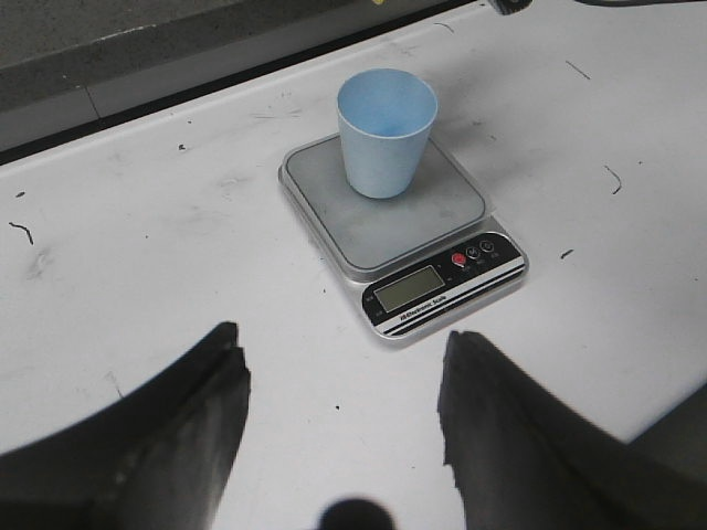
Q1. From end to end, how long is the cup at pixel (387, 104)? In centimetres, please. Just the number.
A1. 9.9

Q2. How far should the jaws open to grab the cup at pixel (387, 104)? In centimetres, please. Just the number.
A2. 6.6

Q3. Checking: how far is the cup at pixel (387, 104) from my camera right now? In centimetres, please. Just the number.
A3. 43.4

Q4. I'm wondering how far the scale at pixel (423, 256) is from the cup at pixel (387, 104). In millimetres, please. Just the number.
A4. 126

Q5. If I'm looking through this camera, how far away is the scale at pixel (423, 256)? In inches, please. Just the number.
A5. 17.2

